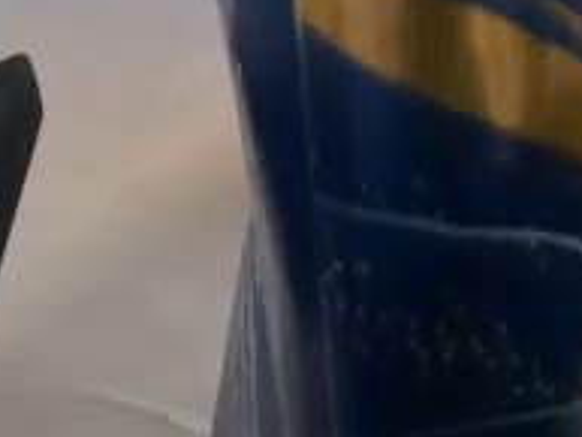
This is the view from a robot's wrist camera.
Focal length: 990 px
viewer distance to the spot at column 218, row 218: 0.20 meters
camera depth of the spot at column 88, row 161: 0.18 meters
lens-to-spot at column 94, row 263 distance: 0.19 meters
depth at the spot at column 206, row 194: 0.20 meters
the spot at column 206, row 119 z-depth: 0.19 meters
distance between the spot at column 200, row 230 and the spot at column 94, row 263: 0.02 meters
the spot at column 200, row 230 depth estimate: 0.20 meters
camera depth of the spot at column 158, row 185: 0.19 meters
